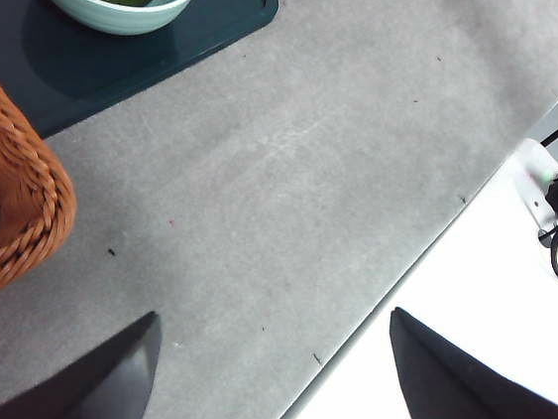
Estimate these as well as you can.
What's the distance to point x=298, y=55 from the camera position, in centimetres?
40.5 centimetres.

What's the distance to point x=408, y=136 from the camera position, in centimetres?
42.9 centimetres.

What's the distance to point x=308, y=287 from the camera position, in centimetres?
33.4 centimetres.

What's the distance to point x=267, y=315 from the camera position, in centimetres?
31.3 centimetres.

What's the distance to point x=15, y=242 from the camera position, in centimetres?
20.8 centimetres.

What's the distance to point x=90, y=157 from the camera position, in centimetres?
29.8 centimetres.

